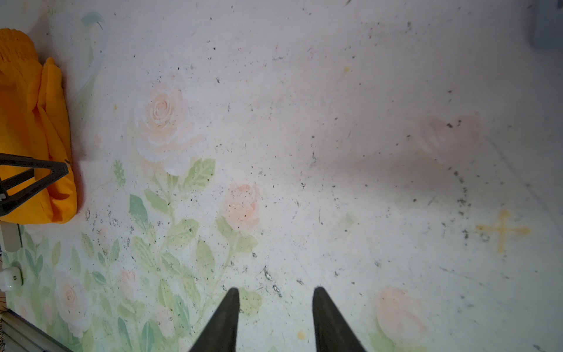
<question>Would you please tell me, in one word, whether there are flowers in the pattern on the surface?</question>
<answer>Yes</answer>
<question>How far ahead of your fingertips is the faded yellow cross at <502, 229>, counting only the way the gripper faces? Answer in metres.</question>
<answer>0.041 m</answer>
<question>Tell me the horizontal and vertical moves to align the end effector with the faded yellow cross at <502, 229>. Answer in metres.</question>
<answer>0.151 m to the right and 0.005 m up</answer>
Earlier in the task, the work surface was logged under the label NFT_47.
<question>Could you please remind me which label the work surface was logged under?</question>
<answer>NFT_47</answer>
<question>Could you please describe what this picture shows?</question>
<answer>A robot gripper's two dark fingertips hang over a worn, pale surface with a faded floral pattern, with a bunched orange-yellow cloth-like item and a black object at the left edge.</answer>
